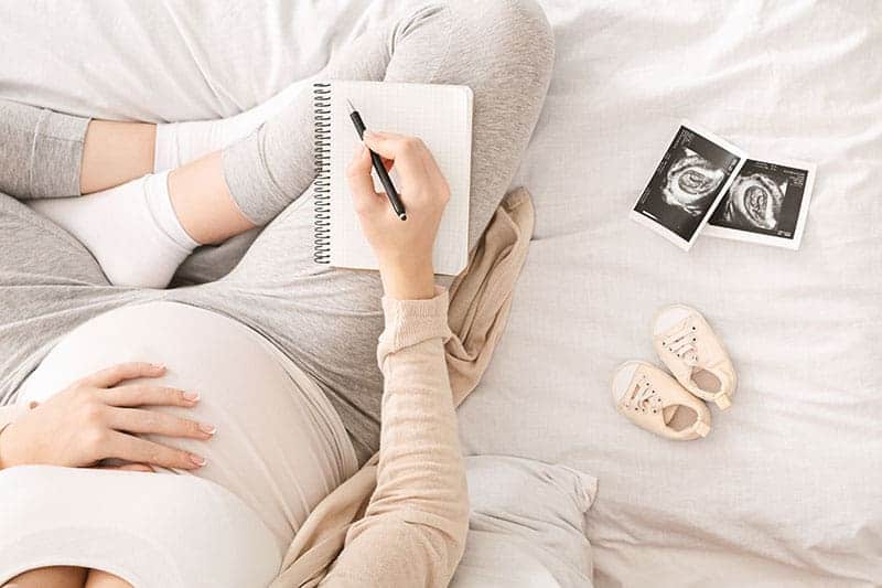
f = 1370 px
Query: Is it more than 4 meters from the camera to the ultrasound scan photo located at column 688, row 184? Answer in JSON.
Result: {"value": false}
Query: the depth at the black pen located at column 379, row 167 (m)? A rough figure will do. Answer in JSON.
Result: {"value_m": 1.3}
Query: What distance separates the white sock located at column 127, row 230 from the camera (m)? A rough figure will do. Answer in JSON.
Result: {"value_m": 1.5}
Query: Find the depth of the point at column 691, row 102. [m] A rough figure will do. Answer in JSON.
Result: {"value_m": 1.5}
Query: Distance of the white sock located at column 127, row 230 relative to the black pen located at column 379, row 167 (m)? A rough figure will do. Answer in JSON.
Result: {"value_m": 0.4}
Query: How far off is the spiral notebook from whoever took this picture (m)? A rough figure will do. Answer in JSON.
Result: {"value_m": 1.4}
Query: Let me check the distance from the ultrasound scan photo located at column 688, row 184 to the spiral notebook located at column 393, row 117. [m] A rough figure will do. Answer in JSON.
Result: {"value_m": 0.3}
